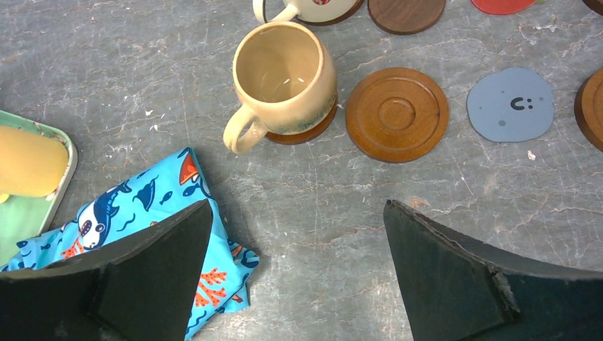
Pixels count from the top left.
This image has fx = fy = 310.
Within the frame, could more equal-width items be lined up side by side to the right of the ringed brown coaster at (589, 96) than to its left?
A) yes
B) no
B)
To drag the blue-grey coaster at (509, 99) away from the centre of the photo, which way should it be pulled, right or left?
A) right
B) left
A)
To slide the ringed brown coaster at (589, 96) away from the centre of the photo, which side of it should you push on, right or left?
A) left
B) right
A)
